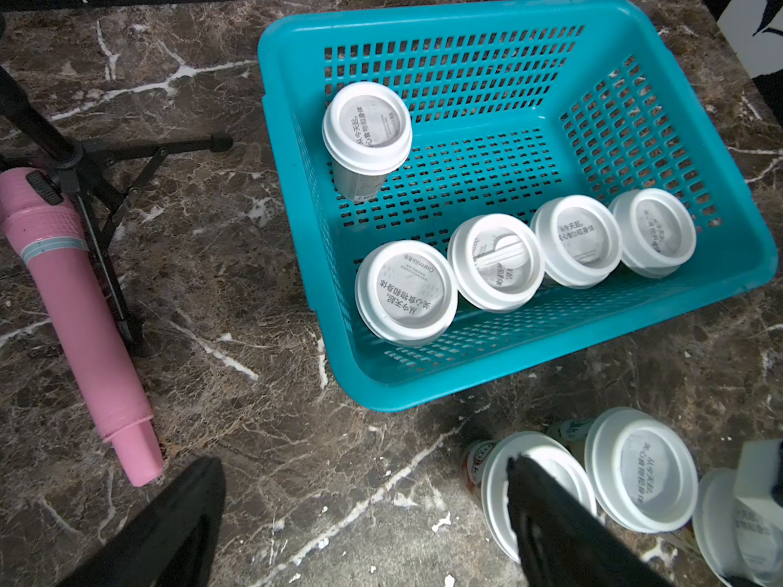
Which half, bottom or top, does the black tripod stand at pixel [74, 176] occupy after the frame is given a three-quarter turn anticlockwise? Top.
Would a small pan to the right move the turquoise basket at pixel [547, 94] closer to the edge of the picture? No.
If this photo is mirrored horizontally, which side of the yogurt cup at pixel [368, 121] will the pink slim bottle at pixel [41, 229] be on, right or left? Right.
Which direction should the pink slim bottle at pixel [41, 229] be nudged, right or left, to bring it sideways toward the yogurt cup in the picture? Right.
